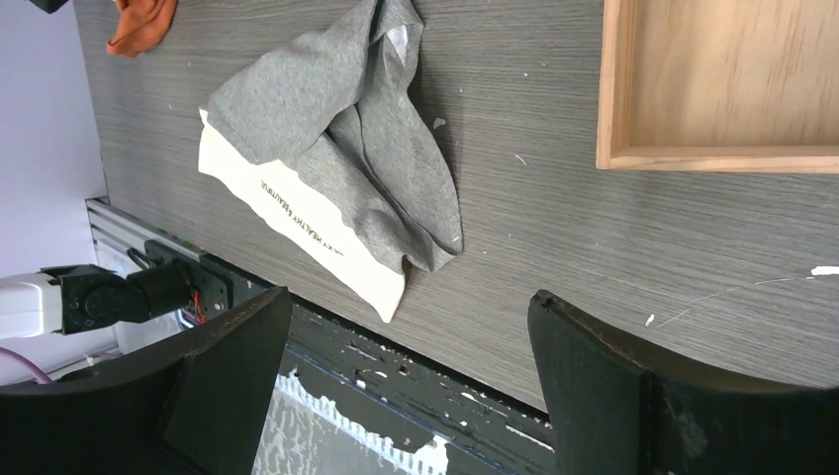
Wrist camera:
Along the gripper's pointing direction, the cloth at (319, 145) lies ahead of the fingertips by 205 millimetres.
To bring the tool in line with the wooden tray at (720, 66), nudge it right.
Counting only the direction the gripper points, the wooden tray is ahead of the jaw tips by 111 millimetres.
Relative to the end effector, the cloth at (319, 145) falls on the left.
